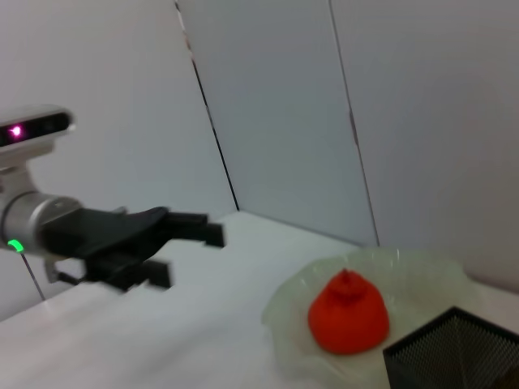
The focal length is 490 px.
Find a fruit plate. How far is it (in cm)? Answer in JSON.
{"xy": [420, 284], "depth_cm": 55.2}
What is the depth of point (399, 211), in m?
0.645
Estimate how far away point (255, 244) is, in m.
0.848
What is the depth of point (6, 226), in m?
0.444
